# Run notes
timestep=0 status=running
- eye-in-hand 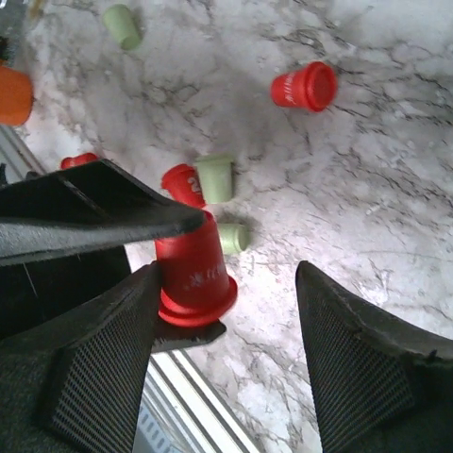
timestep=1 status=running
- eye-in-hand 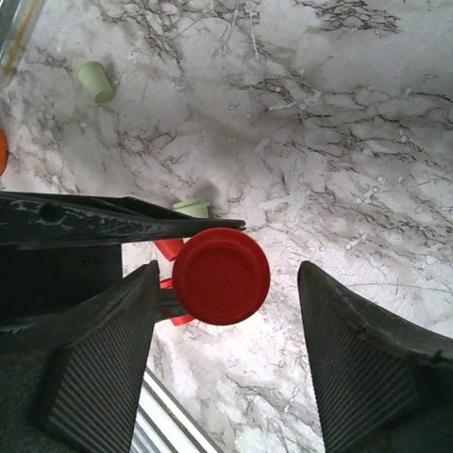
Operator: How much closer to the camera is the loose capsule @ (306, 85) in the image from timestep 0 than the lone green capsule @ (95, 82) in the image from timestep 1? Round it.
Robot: 14 centimetres.
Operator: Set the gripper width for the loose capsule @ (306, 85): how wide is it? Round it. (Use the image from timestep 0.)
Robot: 3 centimetres.
